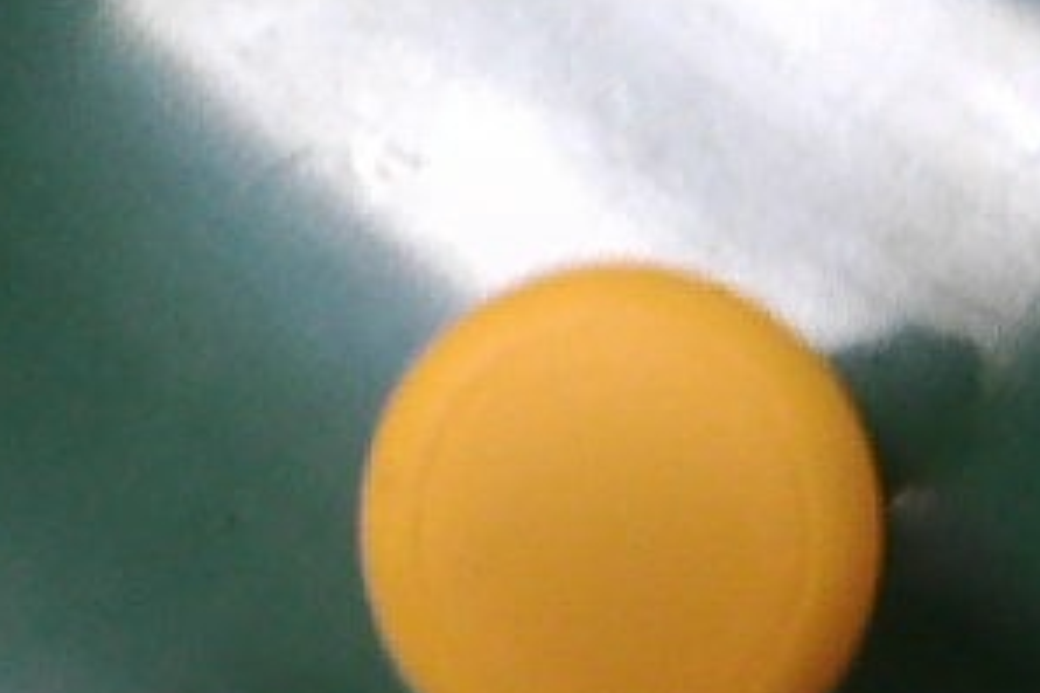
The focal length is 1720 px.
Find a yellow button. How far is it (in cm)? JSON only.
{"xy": [618, 519], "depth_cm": 11.6}
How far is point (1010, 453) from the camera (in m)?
0.188
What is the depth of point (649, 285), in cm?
11.9
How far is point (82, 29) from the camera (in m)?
0.209
